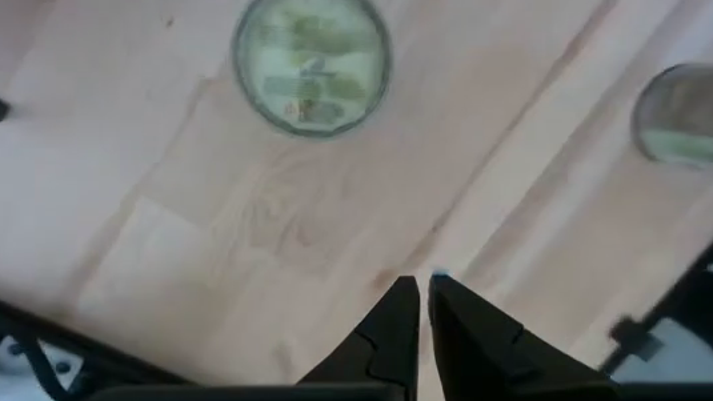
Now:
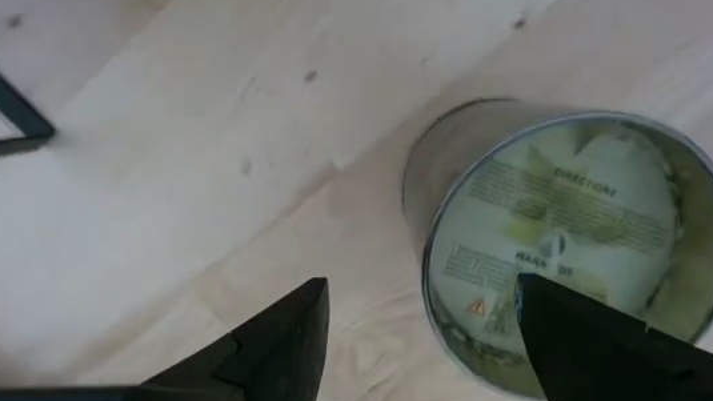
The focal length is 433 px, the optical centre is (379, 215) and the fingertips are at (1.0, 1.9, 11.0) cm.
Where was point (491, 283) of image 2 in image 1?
[292, 93]
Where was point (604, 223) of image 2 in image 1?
[339, 41]
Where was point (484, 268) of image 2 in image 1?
[285, 85]
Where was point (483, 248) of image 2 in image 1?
[280, 74]
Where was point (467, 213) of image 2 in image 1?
[263, 57]
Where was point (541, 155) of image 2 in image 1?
[290, 13]
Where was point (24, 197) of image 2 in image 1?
[1, 160]
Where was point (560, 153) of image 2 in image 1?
[298, 9]
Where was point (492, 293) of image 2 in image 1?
[295, 99]
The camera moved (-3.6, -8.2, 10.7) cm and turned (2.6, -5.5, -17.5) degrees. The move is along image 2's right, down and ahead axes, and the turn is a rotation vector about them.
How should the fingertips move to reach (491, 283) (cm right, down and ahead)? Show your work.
Match in image 1: (292, 93)
Lens distortion: small
Without the rotation = (292, 93) rotated by (-2.6, 5.5, 17.5) degrees = (371, 101)
Parallax in y = 101 - 283 = -182 px
Pixels from centre = 101 - 215 = -114 px
Depth = (focal length * move down - pixels from centre * move ahead) / parallax = (433 * (-8.2) - (-114) * 10.7) / (-182) = (-3550.6 - (-1219.8)) / (-182) = -2330.8 / (-182) = 12.8 cm
Right of the camera = (x - centre x) * depth / focal length = (491 - 379) * 12.8 / 433 = 3.3 cm
Down from the camera = (y - centre y) * depth / focal length = (283 - 215) * 12.8 / 433 = 2.0 cm
Offset = (right, down, depth) - fingertips = (3.3, 2.0, 12.8) - (1.0, 1.9, 11.0) = (2.3, 0.1, 1.8) cm
Between the fingers? no
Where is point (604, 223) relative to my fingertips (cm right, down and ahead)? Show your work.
Match in image 1: (339, 41)
Lens distortion: small
Without the rotation = (339, 41) rotated by (-2.6, 5.5, 17.5) degrees = (431, 65)
Parallax in x = 431 - 604 = -173 px
Pixels from centre = 431 - 379 = 52 px
Depth = (focal length * move right - pixels from centre * move ahead) / parallax = (433 * (-3.6) - 52 * 10.7) / (-173) = (-1558.8 - 556.4) / (-173) = -2115.2 / (-173) = 12.2 cm
Right of the camera = (x - centre x) * depth / focal length = (604 - 379) * 12.2 / 433 = 6.3 cm
Down from the camera = (y - centre y) * depth / focal length = (223 - 215) * 12.2 / 433 = 0.2 cm
Offset = (right, down, depth) - fingertips = (6.3, 0.2, 12.2) - (1.0, 1.9, 11.0) = (5.3, -1.7, 1.2) cm
Between the fingers? no
